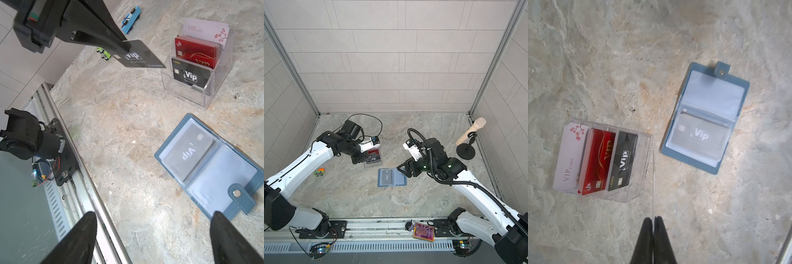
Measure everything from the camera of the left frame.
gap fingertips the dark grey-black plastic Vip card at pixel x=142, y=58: 18 cm
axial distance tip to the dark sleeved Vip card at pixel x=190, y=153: 19 cm
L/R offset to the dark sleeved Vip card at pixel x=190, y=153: Right by 7 cm
